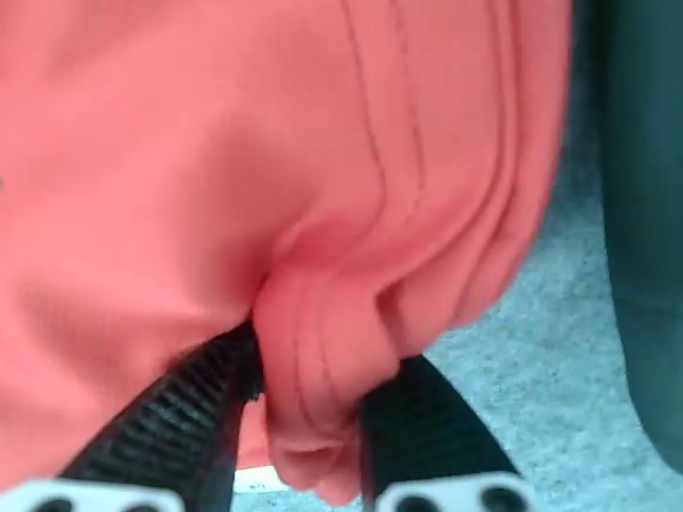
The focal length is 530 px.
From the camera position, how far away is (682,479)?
0.489ft

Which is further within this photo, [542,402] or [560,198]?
[542,402]

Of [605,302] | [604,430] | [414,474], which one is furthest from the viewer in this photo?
[604,430]

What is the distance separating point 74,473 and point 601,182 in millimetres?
100

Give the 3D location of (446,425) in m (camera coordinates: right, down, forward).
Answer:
(0.018, 0.029, 0.094)

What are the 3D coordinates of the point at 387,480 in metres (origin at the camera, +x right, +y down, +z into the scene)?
(0.007, 0.034, 0.083)

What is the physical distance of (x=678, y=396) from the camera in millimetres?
107

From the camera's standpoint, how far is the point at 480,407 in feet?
0.432

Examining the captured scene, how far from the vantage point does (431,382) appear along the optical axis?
0.104 m

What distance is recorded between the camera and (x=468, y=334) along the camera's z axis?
12.0cm

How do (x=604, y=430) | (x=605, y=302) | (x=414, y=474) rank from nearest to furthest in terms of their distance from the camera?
1. (x=414, y=474)
2. (x=605, y=302)
3. (x=604, y=430)

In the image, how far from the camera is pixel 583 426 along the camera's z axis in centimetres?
13.5

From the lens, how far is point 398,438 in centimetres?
9.1

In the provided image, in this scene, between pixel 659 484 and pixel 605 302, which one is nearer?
pixel 605 302

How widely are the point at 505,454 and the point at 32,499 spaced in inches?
2.76

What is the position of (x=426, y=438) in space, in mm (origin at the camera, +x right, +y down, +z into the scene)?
(14, 31, 91)

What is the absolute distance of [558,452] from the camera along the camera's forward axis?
0.141 m

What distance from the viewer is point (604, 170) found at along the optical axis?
0.312 ft

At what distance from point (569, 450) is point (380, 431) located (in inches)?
2.88

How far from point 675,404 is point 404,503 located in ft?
0.216

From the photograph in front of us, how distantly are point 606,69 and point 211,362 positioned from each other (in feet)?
0.287

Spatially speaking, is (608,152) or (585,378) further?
(585,378)
